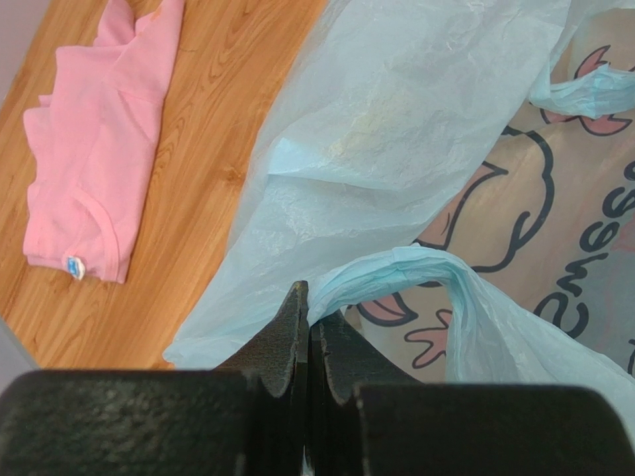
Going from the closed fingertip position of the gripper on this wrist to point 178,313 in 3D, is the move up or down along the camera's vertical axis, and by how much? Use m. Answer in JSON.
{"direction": "down", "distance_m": 0.056}

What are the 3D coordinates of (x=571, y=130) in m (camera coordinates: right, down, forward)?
(0.179, -0.076, 0.302)

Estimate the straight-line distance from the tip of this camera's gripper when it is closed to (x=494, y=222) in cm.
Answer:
21.8

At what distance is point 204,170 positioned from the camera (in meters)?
0.438

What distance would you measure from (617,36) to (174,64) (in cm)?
40.8

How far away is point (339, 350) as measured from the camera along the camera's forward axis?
91 millimetres

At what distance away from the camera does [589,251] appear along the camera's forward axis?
289mm

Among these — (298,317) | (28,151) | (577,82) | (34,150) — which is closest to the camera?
(298,317)

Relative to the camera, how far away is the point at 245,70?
431 millimetres

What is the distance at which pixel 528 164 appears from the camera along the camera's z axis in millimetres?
314

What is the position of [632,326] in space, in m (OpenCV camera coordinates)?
(0.202, 0.057, 0.274)

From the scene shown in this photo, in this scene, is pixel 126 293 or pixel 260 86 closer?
pixel 260 86

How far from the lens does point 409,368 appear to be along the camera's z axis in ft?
1.076

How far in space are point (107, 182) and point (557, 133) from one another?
0.433m

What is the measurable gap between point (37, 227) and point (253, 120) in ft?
0.993

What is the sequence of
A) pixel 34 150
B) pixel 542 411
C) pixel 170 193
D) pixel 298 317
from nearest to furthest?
1. pixel 542 411
2. pixel 298 317
3. pixel 170 193
4. pixel 34 150

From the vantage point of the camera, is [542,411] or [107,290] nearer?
[542,411]

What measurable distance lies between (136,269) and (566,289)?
403mm

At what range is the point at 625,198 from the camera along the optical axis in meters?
0.283

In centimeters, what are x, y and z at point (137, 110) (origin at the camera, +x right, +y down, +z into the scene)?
(-19.5, -13.8, 46.0)

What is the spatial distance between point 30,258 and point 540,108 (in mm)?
567

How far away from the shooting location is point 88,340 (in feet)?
1.573

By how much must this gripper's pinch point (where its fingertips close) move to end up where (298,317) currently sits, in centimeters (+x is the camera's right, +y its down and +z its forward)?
(-0.3, 0.1, -3.6)

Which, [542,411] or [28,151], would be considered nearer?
[542,411]

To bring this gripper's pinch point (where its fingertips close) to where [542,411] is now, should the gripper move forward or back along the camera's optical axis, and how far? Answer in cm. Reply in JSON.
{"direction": "back", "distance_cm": 11.6}

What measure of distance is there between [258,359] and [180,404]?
0.053 m

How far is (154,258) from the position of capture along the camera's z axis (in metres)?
0.453
